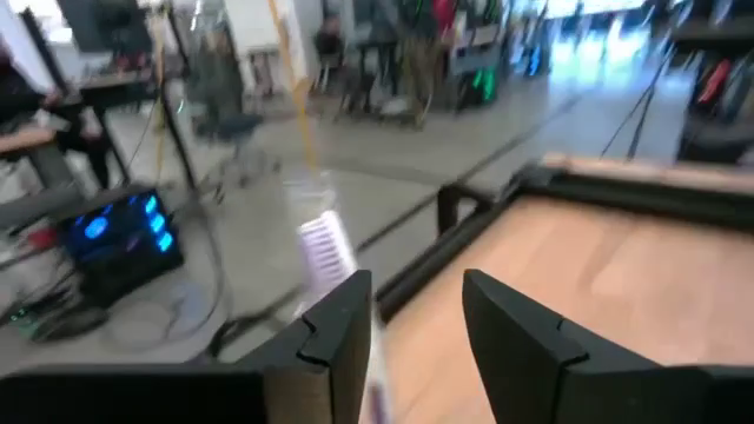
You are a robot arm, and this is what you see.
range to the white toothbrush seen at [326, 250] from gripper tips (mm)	34
